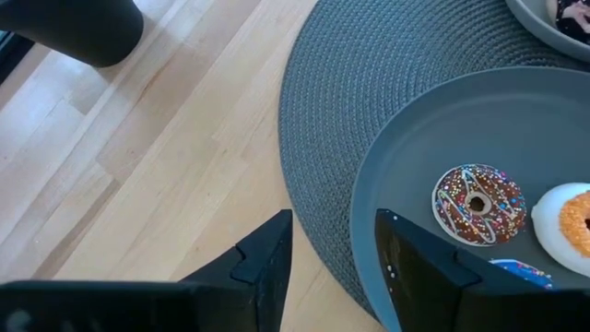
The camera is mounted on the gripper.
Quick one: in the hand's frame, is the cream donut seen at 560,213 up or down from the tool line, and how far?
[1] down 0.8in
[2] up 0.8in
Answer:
[1] down 0.8in
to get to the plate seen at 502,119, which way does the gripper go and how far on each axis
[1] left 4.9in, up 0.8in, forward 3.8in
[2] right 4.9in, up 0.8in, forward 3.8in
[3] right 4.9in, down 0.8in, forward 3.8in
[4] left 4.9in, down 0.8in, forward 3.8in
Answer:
[2] right 4.9in, up 0.8in, forward 3.8in
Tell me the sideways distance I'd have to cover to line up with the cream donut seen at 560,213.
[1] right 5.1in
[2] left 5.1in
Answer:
[1] right 5.1in
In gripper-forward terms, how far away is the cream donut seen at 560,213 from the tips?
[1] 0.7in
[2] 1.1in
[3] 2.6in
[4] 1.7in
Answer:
[4] 1.7in
